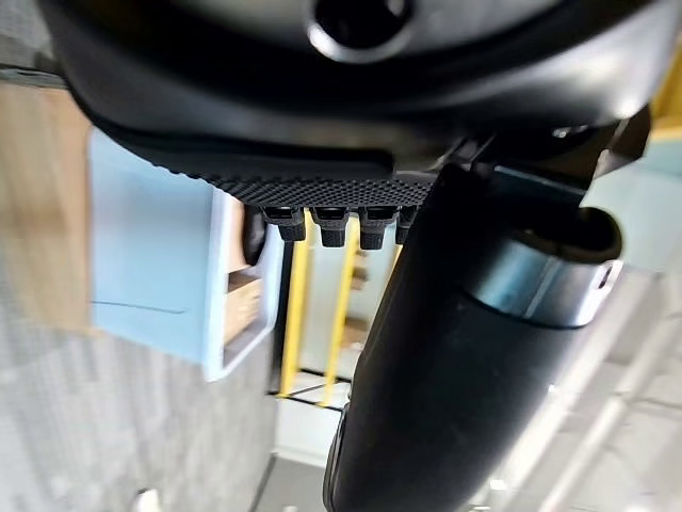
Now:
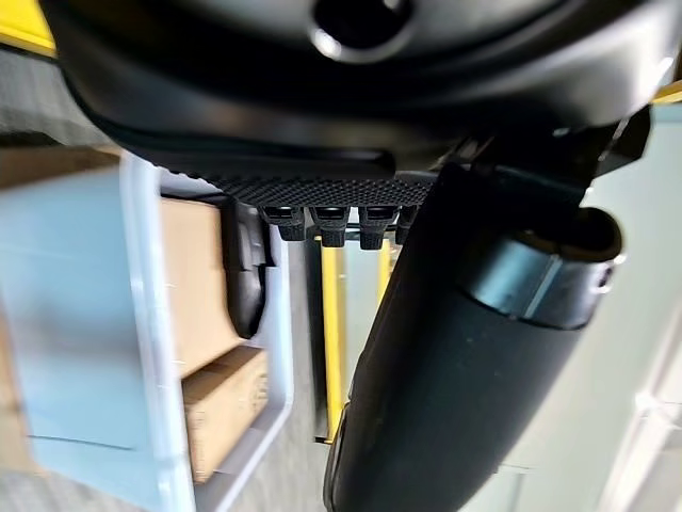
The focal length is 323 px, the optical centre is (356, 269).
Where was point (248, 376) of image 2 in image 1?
[248, 292]
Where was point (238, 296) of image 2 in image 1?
[249, 232]
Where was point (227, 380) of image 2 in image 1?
[235, 290]
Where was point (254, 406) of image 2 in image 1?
[247, 318]
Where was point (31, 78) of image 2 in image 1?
hidden
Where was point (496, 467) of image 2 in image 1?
on the gripper
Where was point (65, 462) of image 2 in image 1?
[117, 323]
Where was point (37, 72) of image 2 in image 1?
hidden
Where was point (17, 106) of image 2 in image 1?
hidden
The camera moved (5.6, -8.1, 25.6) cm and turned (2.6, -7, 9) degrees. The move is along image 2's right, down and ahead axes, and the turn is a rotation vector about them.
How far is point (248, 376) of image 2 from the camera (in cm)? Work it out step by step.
Same point in image 1: (248, 292)
Lens distortion: small
With the camera's turn undone = (248, 292) rotated by (-2.6, 7, -9) degrees = (296, 319)
Disparity in y = 319 - 376 = -57 px
Pixels from centre = 319 - 269 = 50 px
Depth = (focal length * move down - pixels from centre * move ahead) / disparity = (323 * (-8.1) - 50 * 25.6) / (-57) = (-2616.3 - 1280) / (-57) = -3896.3 / (-57) = 68.4 cm
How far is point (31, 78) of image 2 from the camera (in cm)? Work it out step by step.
Same point in image 1: hidden, so can't triangulate
Estimated depth ≈ 64.7 cm
